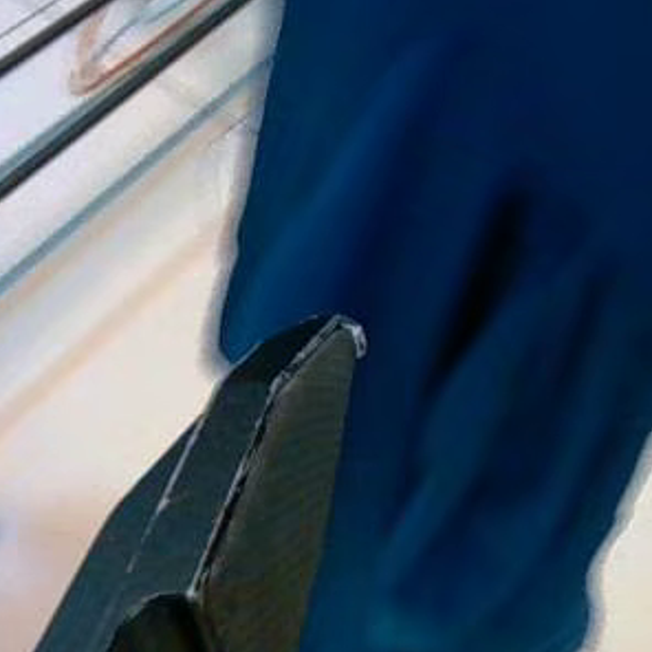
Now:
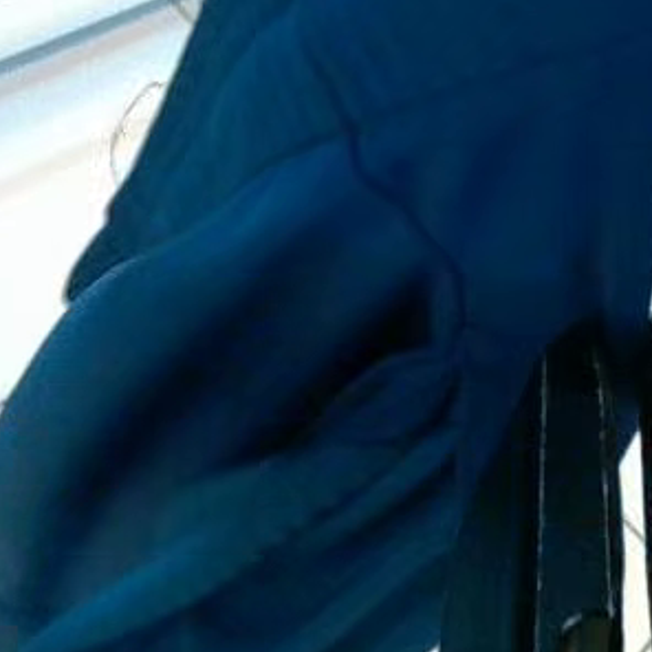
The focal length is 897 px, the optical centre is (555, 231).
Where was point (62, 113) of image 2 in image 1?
[145, 241]
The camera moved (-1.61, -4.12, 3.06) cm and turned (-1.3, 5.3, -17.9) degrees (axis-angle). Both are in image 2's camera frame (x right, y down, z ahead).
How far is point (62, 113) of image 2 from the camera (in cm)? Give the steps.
Same point in image 1: (145, 241)
Lens distortion: small
With the camera's turn undone = (145, 241) rotated by (1.3, -5.3, 17.9) degrees = (62, 75)
Shift in y = 75 - 113 = -38 px
Pixels from centre = 75 - 231 = -156 px
Depth = (focal length * move down - pixels from centre * move ahead) / shift = (897 * (-4.12) - (-156) * 3.06) / (-38) = (-3695.64 - (-477.36)) / (-38) = -3218.28 / (-38) = 84.7 cm
